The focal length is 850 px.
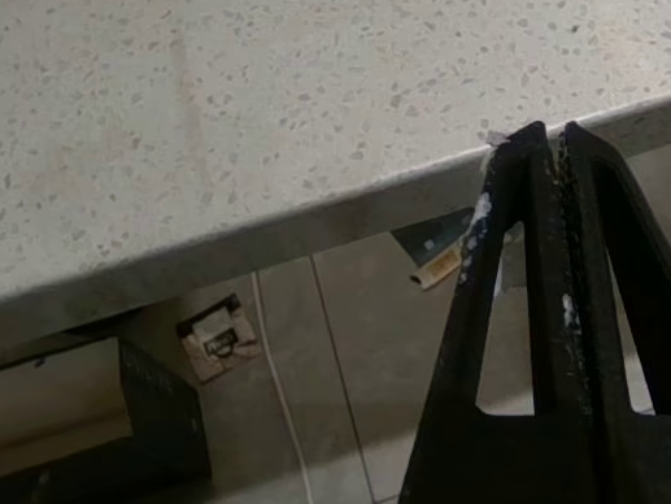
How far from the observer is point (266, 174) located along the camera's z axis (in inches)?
11.21

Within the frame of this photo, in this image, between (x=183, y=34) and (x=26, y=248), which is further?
(x=183, y=34)

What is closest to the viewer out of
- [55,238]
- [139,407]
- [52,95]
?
[55,238]

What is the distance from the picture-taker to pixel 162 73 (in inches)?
12.05

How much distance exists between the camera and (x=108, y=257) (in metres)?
0.284

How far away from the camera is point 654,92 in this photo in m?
0.274

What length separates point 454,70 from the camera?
0.288m

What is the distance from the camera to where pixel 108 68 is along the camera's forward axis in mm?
311

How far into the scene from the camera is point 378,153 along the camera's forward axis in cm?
28.1

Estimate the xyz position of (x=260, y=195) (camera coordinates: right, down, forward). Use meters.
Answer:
(-0.023, -0.019, 0.282)

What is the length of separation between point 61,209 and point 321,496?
840 mm

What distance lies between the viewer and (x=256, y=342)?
1.157m

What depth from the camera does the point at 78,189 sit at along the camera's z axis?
0.966ft

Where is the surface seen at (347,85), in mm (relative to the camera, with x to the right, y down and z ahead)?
(4, -58, 292)

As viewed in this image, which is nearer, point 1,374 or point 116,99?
point 116,99

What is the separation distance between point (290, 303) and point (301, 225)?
888 millimetres

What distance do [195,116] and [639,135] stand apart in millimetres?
155

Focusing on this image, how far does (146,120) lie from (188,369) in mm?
882

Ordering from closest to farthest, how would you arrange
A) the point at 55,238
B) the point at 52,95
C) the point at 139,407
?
the point at 55,238
the point at 52,95
the point at 139,407

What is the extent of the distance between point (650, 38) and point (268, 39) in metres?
0.135

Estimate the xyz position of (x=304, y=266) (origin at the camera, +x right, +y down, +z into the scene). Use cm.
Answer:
(-3.8, 1.8, 118.4)

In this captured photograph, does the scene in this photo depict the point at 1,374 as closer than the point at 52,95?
No
